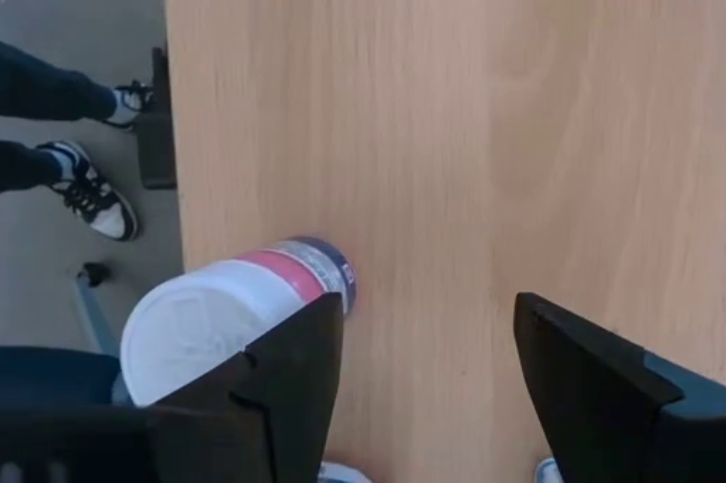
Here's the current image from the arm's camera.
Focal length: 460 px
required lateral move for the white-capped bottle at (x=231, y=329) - left
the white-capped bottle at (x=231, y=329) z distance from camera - 91 mm
